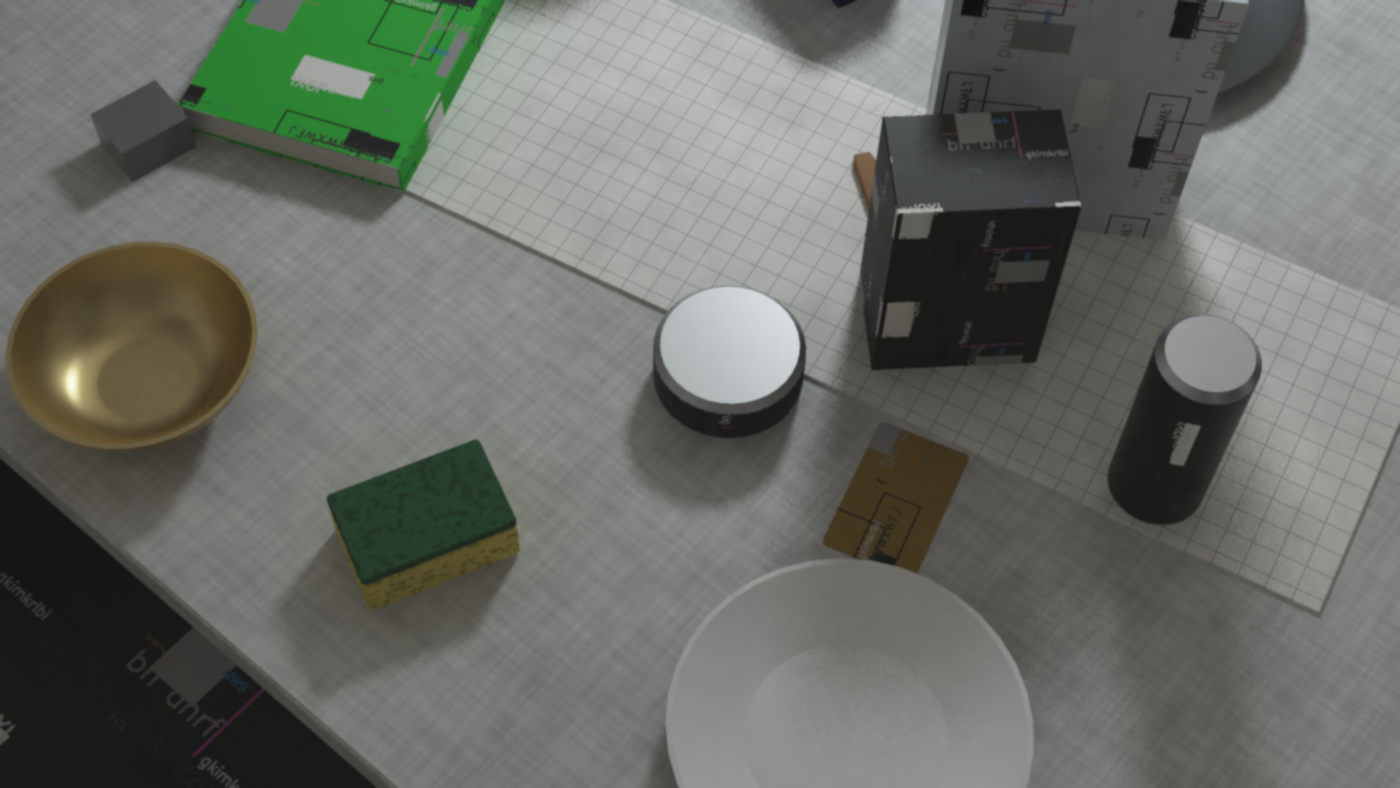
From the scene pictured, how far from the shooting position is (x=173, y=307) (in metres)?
1.16

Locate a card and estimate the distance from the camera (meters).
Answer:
(896, 499), 1.112 meters

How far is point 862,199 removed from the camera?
1.22m

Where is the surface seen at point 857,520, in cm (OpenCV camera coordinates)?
(8.6, 6.9, 110.5)

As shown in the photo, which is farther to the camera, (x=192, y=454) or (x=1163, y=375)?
(x=192, y=454)

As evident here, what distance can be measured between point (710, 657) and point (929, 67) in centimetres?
43.8

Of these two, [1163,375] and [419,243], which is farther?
[419,243]

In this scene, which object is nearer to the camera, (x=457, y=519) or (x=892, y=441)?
(x=457, y=519)

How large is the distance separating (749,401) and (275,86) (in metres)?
0.36

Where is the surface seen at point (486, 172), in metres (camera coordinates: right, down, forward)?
(-0.129, -0.134, 1.225)

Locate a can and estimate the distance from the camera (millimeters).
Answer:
(1183, 418), 1010 millimeters

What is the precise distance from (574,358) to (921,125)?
24.3 centimetres

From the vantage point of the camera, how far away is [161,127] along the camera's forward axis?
1206 mm

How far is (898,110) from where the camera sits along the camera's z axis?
125.6 cm

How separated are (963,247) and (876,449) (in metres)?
0.13

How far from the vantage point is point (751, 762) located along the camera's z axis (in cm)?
102.6

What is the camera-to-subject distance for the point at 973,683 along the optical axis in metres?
1.04

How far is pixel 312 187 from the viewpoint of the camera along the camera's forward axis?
48.00 inches

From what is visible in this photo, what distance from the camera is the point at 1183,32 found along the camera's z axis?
1057mm
